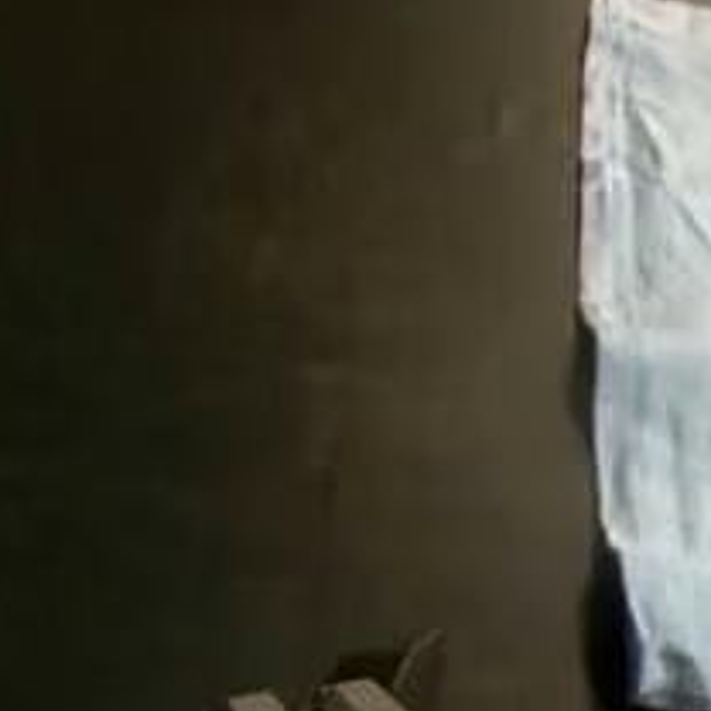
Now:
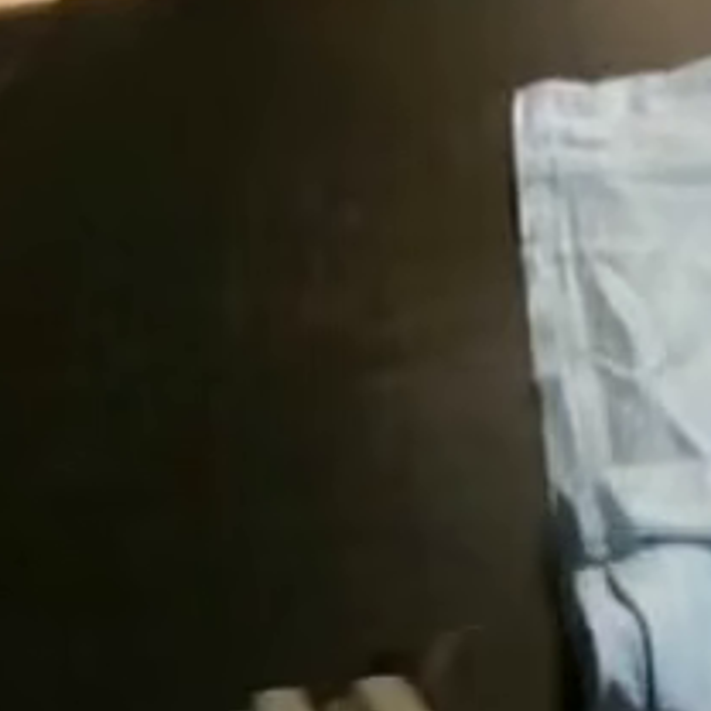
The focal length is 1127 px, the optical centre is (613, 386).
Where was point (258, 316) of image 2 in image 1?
[197, 250]
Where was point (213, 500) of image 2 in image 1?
[85, 454]
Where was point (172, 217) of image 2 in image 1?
[127, 107]
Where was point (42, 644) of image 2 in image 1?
out of view
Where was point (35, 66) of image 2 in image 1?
out of view
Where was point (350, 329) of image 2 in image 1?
[300, 299]
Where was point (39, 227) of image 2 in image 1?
out of view
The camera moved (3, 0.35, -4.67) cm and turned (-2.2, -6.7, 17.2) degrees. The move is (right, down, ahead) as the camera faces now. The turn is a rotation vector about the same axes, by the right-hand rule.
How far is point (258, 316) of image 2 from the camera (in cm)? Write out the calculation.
Match in image 1: (197, 250)
Lens distortion: small
Corrected for the turn = (197, 250) rotated by (2.2, 6.7, -17.2) degrees = (311, 318)
Disparity in x = 311 - 258 = 53 px
Pixels from centre = 311 - 613 = -302 px
Depth = (focal length * move right - pixels from centre * move ahead) / disparity = (1127 * 3 - (-302) * (-4.67)) / 53 = (3381 - 1410.34) / 53 = 1970.66 / 53 = 37.2 cm
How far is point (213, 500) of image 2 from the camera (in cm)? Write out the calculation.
Match in image 1: (85, 454)
Lens distortion: small
Corrected for the turn = (85, 454) rotated by (2.2, 6.7, -17.2) degrees = (273, 536)
Disparity in x = 273 - 213 = 60 px
Pixels from centre = 273 - 613 = -340 px
Depth = (focal length * move right - pixels from centre * move ahead) / disparity = (1127 * 3 - (-340) * (-4.67)) / 60 = (3381 - 1587.8) / 60 = 1793.2 / 60 = 29.9 cm
